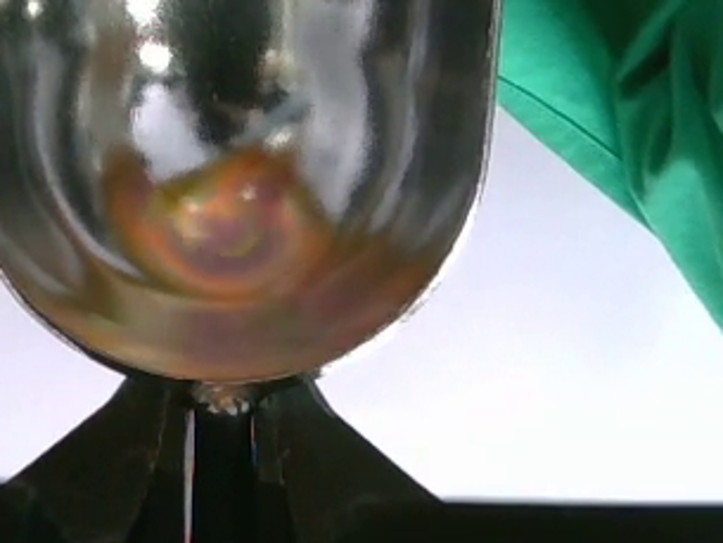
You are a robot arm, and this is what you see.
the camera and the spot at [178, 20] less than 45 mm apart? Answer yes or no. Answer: no
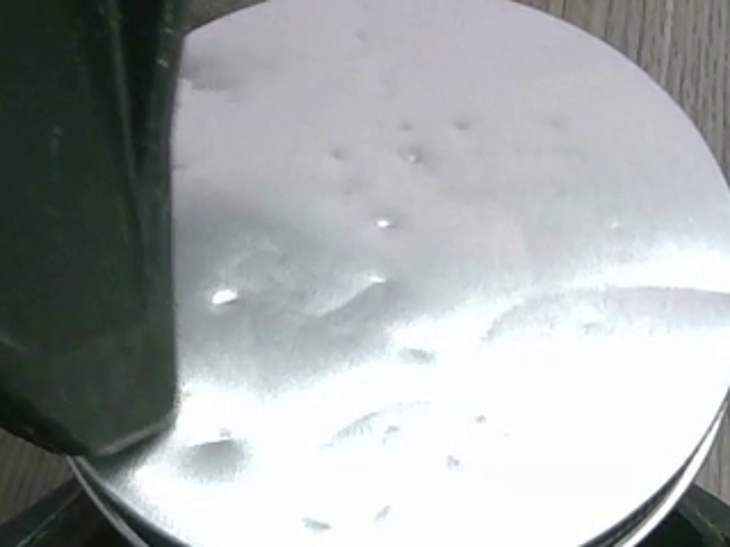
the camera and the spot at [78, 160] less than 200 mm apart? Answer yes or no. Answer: yes
